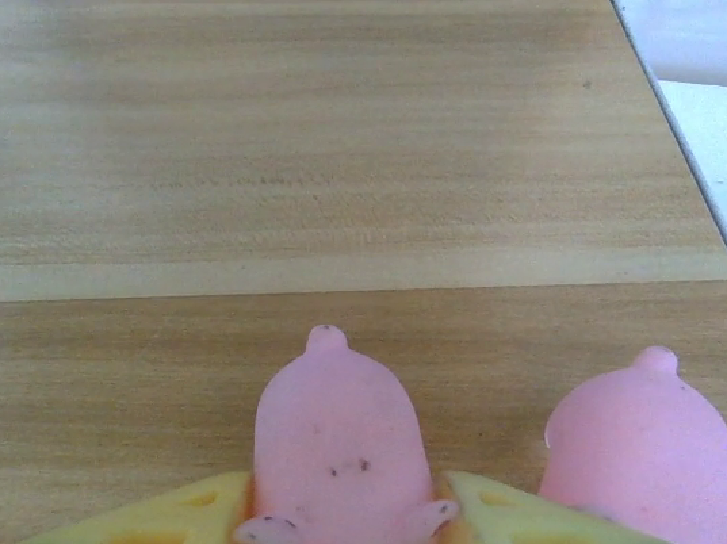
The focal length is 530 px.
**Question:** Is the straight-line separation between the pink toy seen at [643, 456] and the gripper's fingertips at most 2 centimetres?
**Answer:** Nope.

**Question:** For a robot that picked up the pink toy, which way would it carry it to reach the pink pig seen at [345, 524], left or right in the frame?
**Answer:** left

